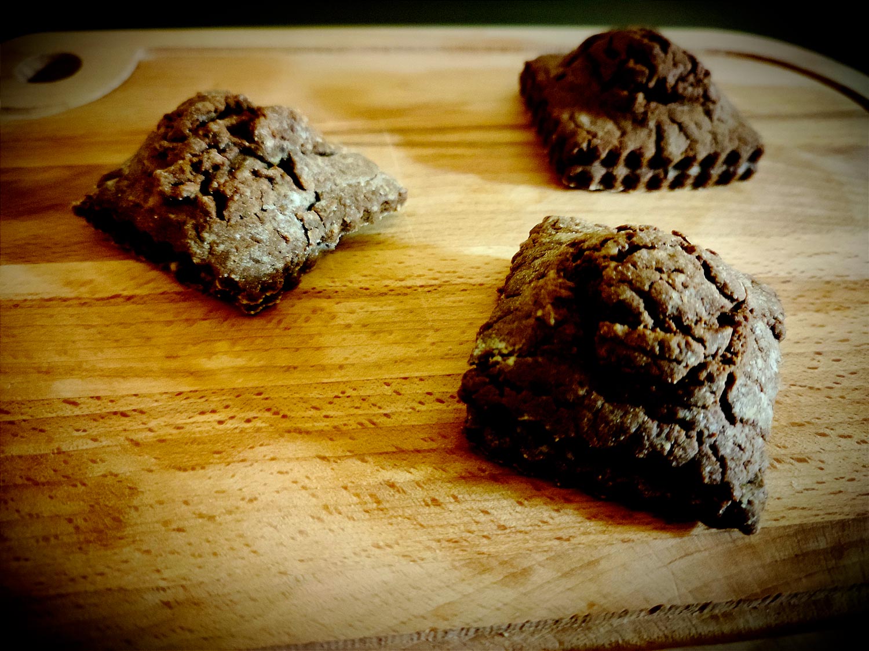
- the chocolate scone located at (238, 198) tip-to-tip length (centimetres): 7
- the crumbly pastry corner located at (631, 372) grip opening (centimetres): 6
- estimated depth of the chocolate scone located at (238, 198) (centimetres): 13
